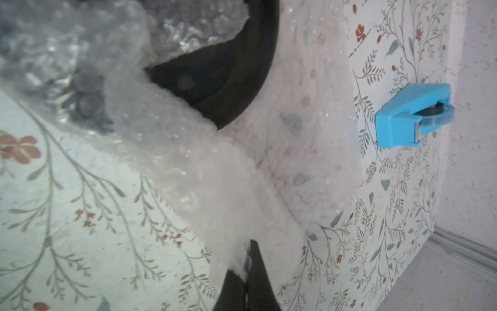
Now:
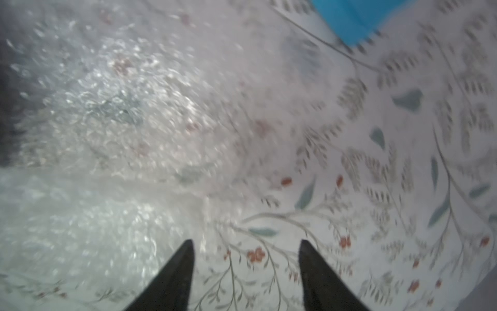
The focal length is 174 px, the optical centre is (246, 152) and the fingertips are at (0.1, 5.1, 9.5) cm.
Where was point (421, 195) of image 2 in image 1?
[374, 239]
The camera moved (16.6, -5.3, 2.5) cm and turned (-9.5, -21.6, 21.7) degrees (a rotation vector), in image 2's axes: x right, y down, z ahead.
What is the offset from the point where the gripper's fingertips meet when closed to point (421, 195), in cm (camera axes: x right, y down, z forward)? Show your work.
Same point in image 1: (374, 239)
Lens distortion: small
Corrected for the turn = (374, 239) rotated by (9.5, 21.6, -21.7) degrees = (543, 149)
Parallax in x = 543 - 421 = 122 px
Pixels from centre = 543 - 246 = 297 px
Depth = (focal length * move right - pixels from centre * move ahead) / parallax = (174 * 16.6 - 297 * 2.5) / 122 = (2888.4 - 742.5) / 122 = 2145.9 / 122 = 17.6 cm
Right of the camera: about 17.8 cm
Down from the camera: about 4.1 cm
From the fingertips = (right, down, depth) - fingertips = (17.8, 4.1, 17.6) - (0.1, 5.1, 9.5) = (17.7, -1.0, 8.1) cm
If I closed now, would that point be between the fingertips? no
